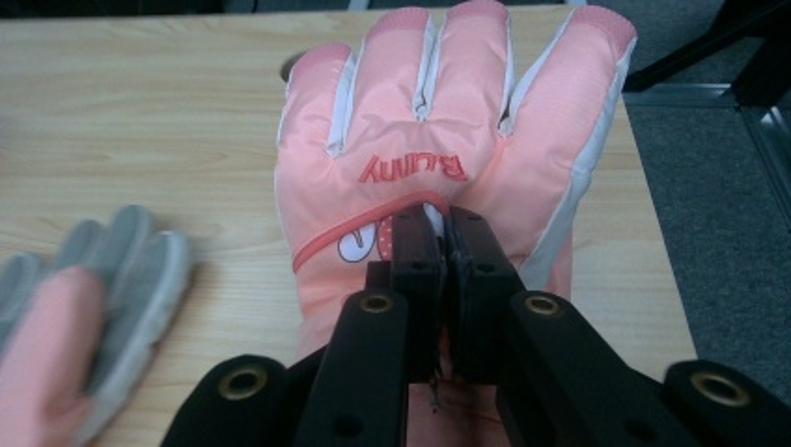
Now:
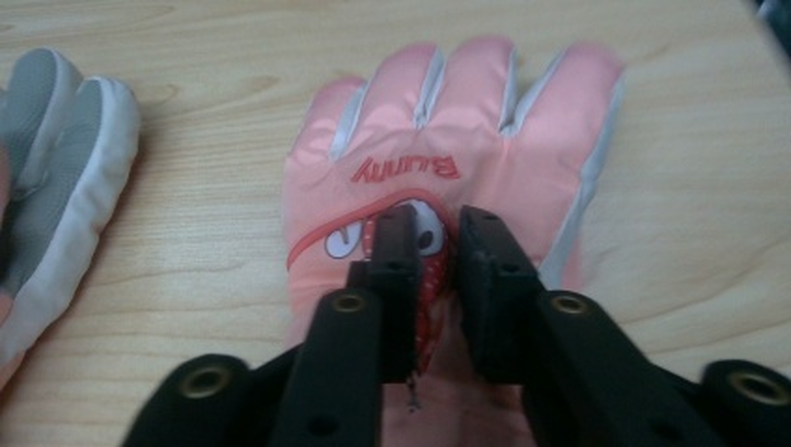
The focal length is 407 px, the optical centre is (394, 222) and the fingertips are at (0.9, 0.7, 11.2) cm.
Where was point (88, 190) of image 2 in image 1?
[151, 320]
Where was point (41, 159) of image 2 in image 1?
[123, 290]
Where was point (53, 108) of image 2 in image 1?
[134, 251]
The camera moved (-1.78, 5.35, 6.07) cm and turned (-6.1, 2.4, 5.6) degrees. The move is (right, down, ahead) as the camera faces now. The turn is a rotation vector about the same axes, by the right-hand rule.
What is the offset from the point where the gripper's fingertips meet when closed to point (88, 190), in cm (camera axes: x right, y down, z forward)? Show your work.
In image 1: (151, 320)
Lens distortion: small
Corrected for the turn = (151, 320) rotated by (6.1, -2.4, -5.6) degrees = (142, 301)
Shift in y = 301 − 190 = 111 px
Pixels from centre = 301 − 222 = 79 px
Depth = (focal length × move down − pixels from centre × move ahead) ÷ shift = (407 × 5.35 − 79 × 6.07) ÷ 111 = (2177.45 − 479.53) ÷ 111 = 1697.92 ÷ 111 = 15.3 cm
Right of the camera = (x − centre x) × depth ÷ focal length = (88 − 394) × 15.3 ÷ 407 = -11.5 cm
Down from the camera = (y − centre y) × depth ÷ focal length = (190 − 222) × 15.3 ÷ 407 = -1.2 cm
From the fingertips = (right, down, depth) − fingertips = (-11.5, -1.2, 15.3) − (0.9, 0.7, 11.2) = (-12.4, -1.9, 4.1) cm
Between the fingers? no
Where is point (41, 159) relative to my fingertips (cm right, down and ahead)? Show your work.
In image 1: (123, 290)
Lens distortion: small
Corrected for the turn = (123, 290) rotated by (6.1, -2.4, -5.6) degrees = (108, 275)
Shift in y = 275 − 159 = 116 px
Pixels from centre = 275 − 222 = 53 px
Depth = (focal length × move down − pixels from centre × move ahead) ÷ shift = (407 × 5.35 − 53 × 6.07) ÷ 116 = (2177.45 − 321.71) ÷ 116 = 1855.74 ÷ 116 = 16.0 cm
Right of the camera = (x − centre x) × depth ÷ focal length = (41 − 394) × 16.0 ÷ 407 = -13.9 cm
Down from the camera = (y − centre y) × depth ÷ focal length = (159 − 222) × 16.0 ÷ 407 = -2.5 cm
From the fingertips = (right, down, depth) − fingertips = (-13.9, -2.5, 16.0) − (0.9, 0.7, 11.2) = (-14.8, -3.2, 4.8) cm
Between the fingers? no
